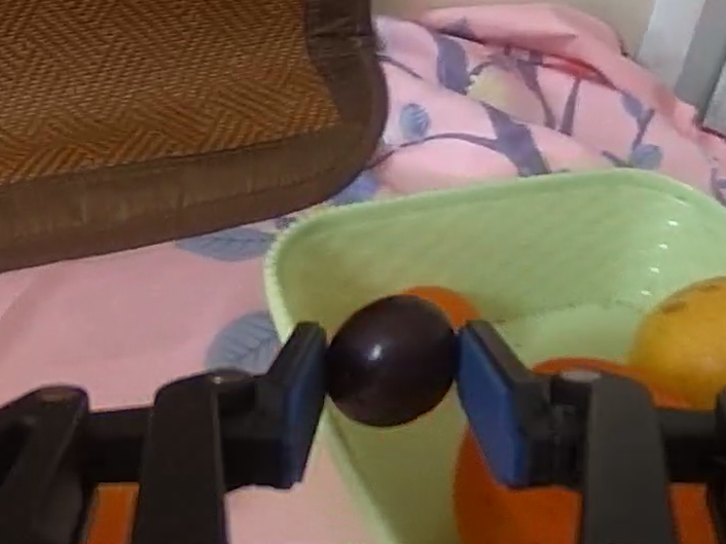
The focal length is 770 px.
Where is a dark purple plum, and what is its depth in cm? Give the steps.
Position in the image: (393, 357)
Edge pixels: (391, 296), (391, 426)
Span in pixels = 426 - 296 = 130 px
Physical span: about 2.5 cm
Depth = focal length * physical span / span in pixels = 770 * 2.5 / 130 = 14.8 cm
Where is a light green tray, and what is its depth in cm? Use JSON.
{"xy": [565, 260], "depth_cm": 27.2}
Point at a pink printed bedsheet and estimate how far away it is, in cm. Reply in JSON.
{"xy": [496, 93], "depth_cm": 39.5}
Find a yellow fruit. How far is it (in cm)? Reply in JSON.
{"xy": [724, 329], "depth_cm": 19.8}
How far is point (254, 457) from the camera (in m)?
0.099
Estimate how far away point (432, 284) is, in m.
0.249
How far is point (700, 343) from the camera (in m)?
0.198
